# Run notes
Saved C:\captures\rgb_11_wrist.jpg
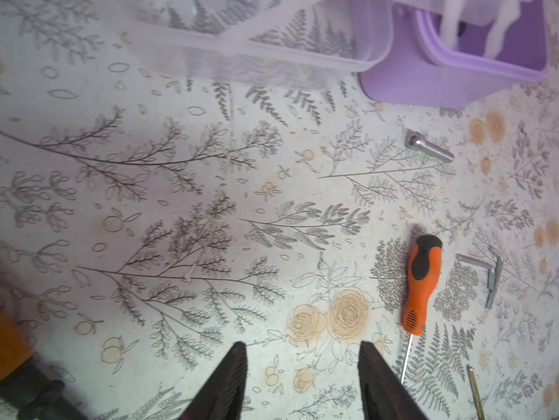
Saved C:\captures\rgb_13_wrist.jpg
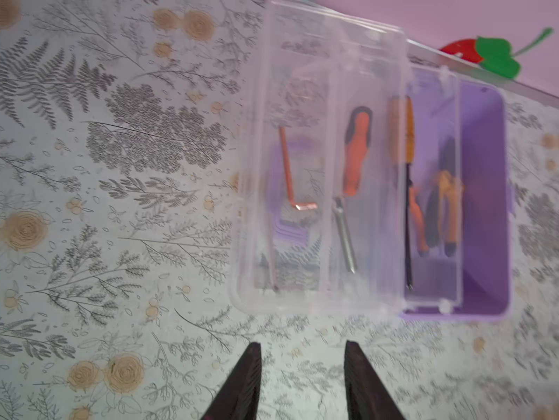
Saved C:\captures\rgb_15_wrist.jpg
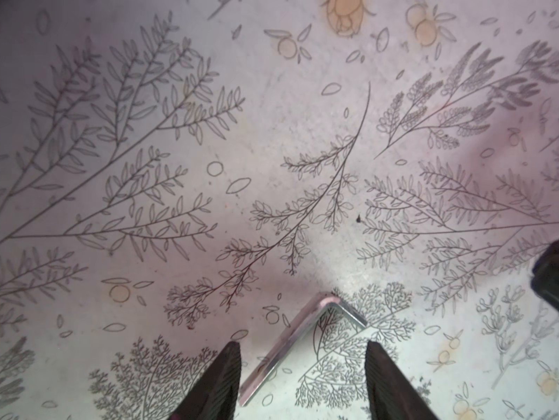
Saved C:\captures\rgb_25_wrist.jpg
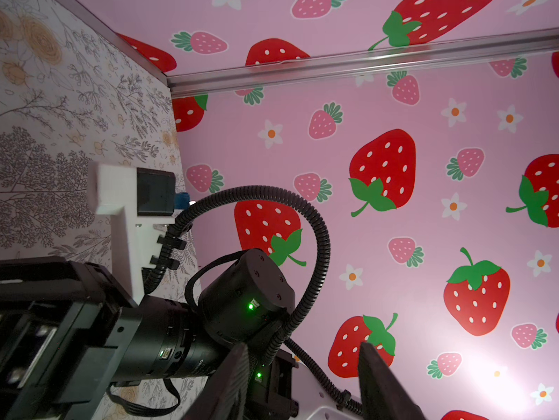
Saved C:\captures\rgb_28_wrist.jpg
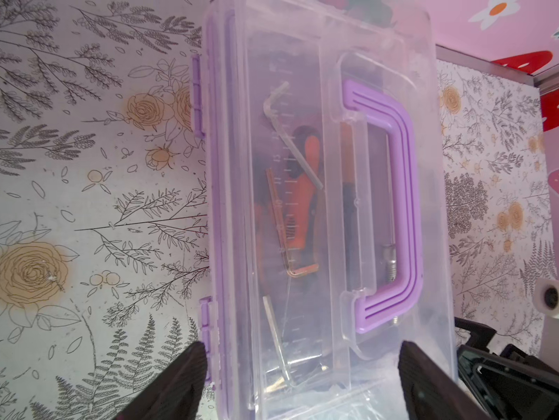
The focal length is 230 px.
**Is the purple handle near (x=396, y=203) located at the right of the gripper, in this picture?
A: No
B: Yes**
B: Yes

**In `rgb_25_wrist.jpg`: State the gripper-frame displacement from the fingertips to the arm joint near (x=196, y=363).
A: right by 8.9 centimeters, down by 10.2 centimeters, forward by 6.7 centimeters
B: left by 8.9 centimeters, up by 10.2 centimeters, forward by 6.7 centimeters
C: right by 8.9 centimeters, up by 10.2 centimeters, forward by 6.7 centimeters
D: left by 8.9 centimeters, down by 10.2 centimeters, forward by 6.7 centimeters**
D: left by 8.9 centimeters, down by 10.2 centimeters, forward by 6.7 centimeters

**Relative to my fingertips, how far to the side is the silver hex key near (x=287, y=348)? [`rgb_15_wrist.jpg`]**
Left by 0.7 centimeters.

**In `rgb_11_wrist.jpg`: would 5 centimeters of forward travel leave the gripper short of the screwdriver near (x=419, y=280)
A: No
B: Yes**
B: Yes

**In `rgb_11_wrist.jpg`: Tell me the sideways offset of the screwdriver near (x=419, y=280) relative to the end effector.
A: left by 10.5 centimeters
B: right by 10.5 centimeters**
B: right by 10.5 centimeters

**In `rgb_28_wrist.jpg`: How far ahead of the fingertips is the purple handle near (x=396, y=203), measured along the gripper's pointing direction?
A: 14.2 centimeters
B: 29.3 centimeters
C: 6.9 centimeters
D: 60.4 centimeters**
C: 6.9 centimeters

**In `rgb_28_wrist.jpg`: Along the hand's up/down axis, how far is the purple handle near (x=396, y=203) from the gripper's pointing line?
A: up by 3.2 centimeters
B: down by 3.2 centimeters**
A: up by 3.2 centimeters

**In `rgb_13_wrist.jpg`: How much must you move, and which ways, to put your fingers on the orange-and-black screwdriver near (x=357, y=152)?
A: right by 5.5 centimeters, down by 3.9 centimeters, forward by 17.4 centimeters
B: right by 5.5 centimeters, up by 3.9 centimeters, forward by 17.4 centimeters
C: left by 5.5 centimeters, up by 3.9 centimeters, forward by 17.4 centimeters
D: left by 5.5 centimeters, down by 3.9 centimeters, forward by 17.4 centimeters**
B: right by 5.5 centimeters, up by 3.9 centimeters, forward by 17.4 centimeters

